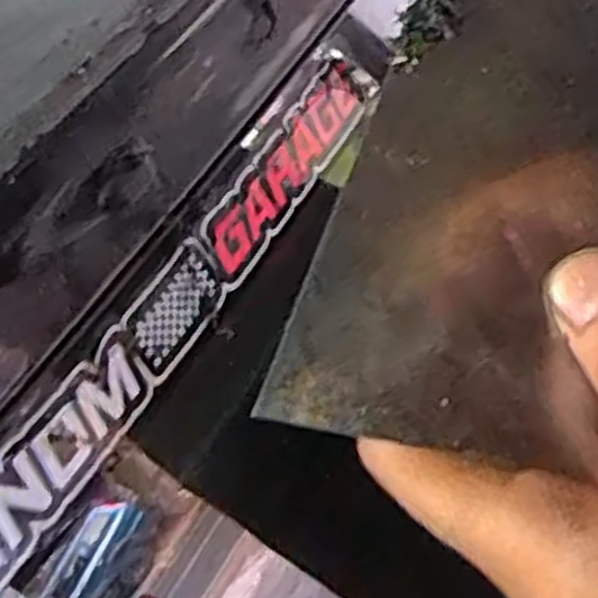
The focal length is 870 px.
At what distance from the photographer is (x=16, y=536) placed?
27.1 centimetres

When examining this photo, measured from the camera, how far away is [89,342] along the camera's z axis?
290 mm

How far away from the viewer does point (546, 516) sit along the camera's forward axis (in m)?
0.146

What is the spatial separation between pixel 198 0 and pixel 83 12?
0.041m

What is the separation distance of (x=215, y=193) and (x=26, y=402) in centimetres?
11.0

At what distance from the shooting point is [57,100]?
0.865 ft

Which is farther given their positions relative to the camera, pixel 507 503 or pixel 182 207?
pixel 182 207

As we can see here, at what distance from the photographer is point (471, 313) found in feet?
0.542

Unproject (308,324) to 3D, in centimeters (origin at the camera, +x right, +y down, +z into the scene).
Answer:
(0.2, 0.5, 16.4)

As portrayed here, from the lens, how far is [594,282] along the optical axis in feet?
0.509

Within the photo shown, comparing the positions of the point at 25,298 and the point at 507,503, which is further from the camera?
the point at 25,298

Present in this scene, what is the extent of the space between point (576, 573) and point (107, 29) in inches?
8.71

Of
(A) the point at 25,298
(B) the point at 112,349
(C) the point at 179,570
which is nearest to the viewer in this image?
(A) the point at 25,298

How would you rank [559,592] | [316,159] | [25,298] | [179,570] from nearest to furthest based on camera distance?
[559,592], [25,298], [316,159], [179,570]

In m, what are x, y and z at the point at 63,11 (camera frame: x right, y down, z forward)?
(-0.079, -0.097, 0.288)

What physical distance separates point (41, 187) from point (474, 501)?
6.41 inches

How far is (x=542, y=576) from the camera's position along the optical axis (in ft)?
0.479

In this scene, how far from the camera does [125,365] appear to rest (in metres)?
0.302

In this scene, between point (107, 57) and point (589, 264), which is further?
point (107, 57)

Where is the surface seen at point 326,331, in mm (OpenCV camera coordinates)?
(5, 6, 164)

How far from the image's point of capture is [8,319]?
0.857 feet
